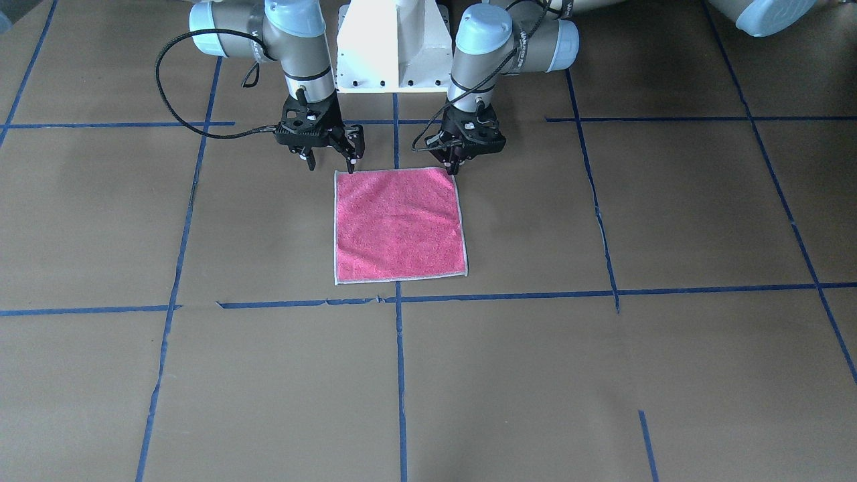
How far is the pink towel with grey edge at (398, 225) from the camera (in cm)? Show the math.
Actual span ~ 25.0 cm
Edge pixels: (333, 227), (463, 223)
Span in pixels = sqrt((463 - 333)**2 + (227 - 223)**2) = 130 px
Focal length ~ 460 px
Distance = focal length * actual span / span in pixels = 460 * 25.0 / 130 = 88.5 cm
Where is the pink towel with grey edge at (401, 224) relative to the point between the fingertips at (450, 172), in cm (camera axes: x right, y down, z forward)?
-9.8, 10.9, -5.2
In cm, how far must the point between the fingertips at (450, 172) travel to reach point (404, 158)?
10.3
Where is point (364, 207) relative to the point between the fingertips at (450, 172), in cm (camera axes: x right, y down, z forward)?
-17.1, 7.5, -3.9
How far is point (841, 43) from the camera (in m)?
1.158
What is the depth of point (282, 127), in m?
0.725
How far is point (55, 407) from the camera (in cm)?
73.8
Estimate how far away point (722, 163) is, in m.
0.987
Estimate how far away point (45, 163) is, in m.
0.918
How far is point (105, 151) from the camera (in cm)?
93.6
